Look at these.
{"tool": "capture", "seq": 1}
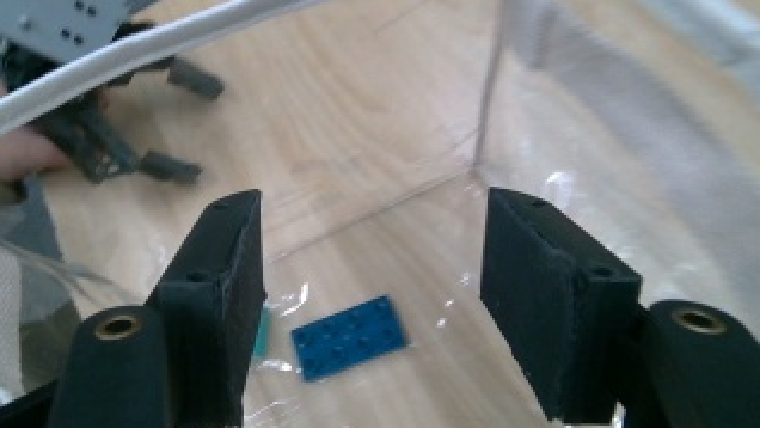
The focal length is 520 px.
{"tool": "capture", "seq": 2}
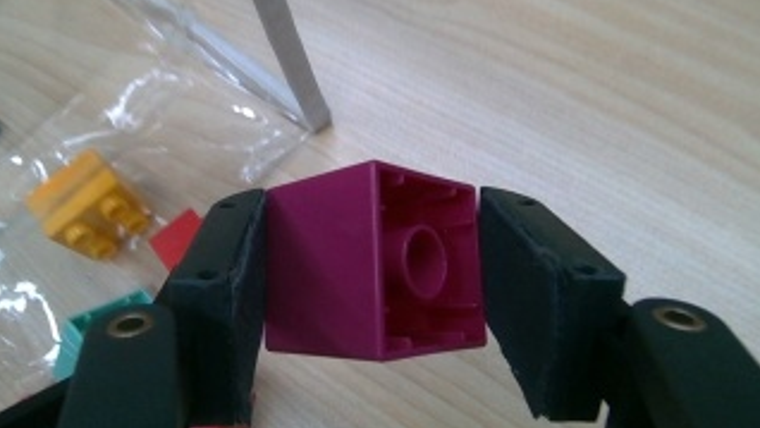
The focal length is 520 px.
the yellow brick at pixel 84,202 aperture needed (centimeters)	3.1
